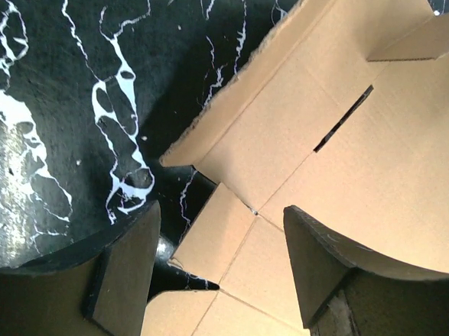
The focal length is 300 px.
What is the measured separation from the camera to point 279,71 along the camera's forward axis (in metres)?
0.18

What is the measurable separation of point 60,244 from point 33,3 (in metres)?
0.13

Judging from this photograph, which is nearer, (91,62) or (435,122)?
(91,62)

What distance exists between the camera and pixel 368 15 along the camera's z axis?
0.19m

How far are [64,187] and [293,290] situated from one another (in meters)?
0.18

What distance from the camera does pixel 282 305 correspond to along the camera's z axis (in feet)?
0.76

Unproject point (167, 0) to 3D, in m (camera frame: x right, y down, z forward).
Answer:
(-0.034, -0.100, 0.177)

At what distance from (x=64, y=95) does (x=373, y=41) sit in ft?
0.63

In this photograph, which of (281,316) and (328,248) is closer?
(328,248)

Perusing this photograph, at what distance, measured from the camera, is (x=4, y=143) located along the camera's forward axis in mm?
154

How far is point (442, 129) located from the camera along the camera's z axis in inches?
9.21

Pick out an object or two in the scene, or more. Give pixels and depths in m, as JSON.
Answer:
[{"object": "marbled tabletop", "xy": [50, 77], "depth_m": 0.159}]

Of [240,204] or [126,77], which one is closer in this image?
[126,77]

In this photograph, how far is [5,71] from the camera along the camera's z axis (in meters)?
0.15

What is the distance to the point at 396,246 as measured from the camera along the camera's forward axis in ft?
0.86

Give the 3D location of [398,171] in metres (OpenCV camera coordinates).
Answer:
(0.140, 0.003, 0.237)

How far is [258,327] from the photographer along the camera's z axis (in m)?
0.23

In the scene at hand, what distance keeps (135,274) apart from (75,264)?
0.04 metres
